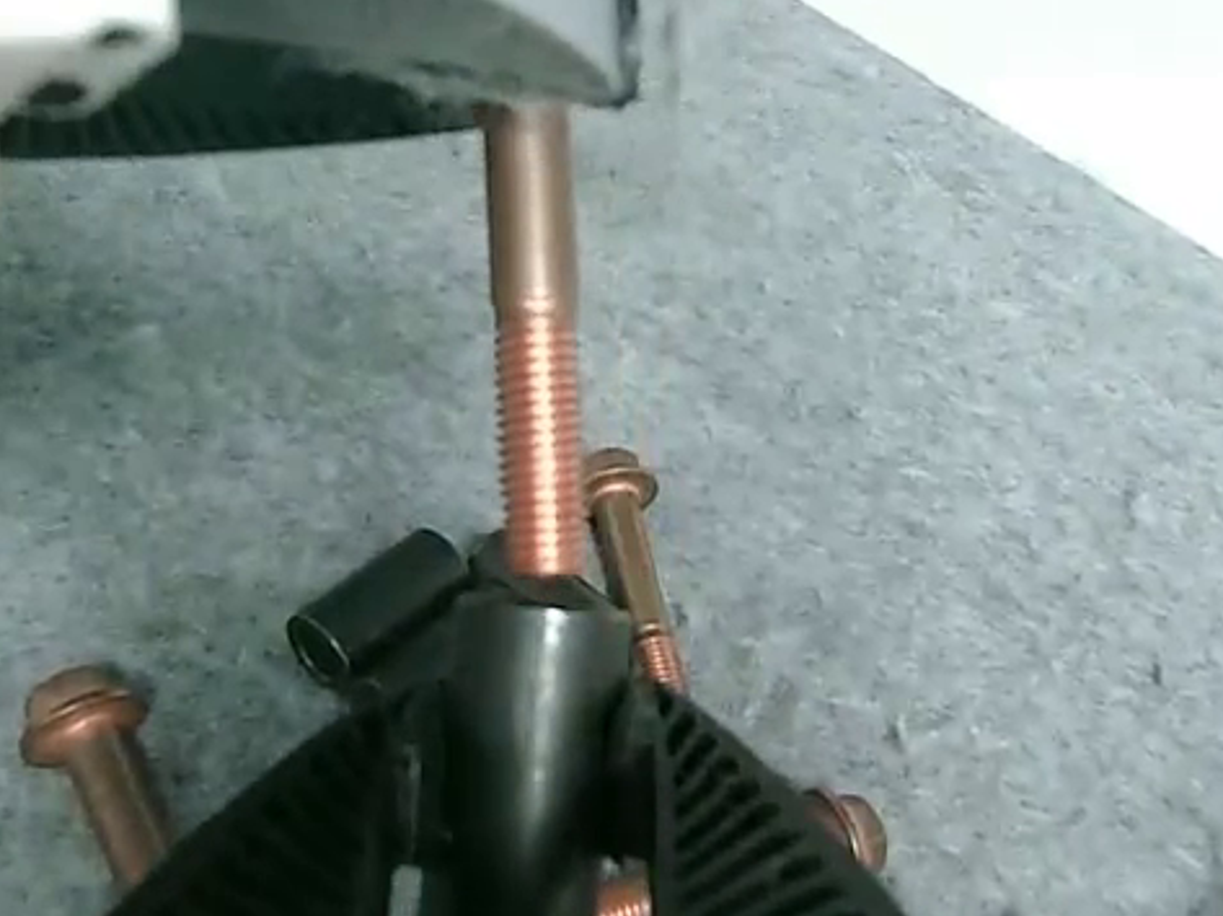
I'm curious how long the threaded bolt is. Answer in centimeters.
4.9
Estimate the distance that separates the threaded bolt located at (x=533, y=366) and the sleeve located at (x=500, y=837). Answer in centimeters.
4.8
